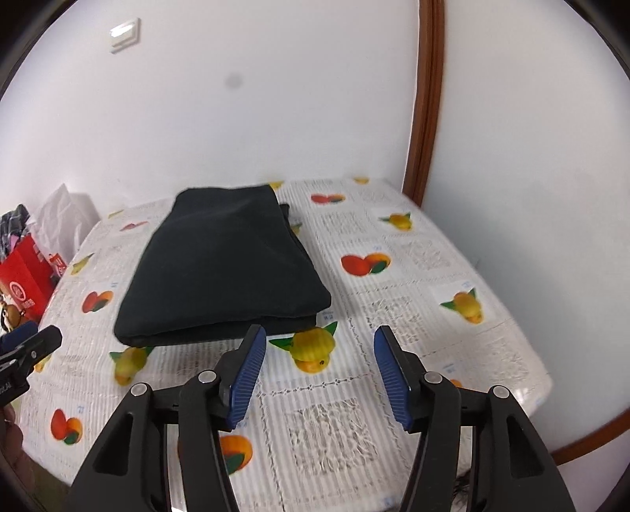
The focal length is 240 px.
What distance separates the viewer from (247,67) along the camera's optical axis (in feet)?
1.364

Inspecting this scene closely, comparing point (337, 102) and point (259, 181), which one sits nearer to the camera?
point (337, 102)

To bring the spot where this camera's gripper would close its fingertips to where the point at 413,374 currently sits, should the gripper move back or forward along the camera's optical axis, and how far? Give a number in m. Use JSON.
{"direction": "back", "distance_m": 0.052}

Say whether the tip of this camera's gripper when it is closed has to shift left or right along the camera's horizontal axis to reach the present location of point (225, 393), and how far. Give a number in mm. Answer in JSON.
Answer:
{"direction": "left", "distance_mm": 32}

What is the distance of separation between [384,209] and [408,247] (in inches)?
5.78

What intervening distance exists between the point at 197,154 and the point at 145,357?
513 mm

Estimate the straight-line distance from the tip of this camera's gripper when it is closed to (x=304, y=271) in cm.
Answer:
14.2

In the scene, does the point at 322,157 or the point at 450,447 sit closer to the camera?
the point at 450,447

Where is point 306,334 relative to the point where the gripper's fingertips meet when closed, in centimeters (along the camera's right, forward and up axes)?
(-1.8, 15.7, -4.4)

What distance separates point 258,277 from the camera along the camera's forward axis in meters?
0.258

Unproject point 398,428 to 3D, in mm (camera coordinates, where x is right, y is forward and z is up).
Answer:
(79, 199, -163)

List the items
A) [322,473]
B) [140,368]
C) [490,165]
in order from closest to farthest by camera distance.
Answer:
[322,473] < [140,368] < [490,165]

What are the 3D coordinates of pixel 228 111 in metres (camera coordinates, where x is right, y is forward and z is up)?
(-0.226, 0.480, 0.385)

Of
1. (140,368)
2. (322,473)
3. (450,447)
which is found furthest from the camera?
(140,368)

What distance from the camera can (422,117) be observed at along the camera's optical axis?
1.811 feet

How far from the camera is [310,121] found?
1.818 feet

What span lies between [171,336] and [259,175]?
1.646 ft

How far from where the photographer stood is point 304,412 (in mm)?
214

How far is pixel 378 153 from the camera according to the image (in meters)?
0.654

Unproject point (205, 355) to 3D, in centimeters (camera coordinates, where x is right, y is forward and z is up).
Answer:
(-13.6, 25.1, -10.4)

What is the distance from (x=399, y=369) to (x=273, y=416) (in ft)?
0.611

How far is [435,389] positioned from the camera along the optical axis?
0.068 meters

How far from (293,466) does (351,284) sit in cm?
25.1

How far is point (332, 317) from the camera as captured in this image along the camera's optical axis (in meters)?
0.306

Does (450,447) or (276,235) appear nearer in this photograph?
(450,447)

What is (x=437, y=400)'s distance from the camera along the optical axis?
6.3 centimetres

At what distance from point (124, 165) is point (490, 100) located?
936mm
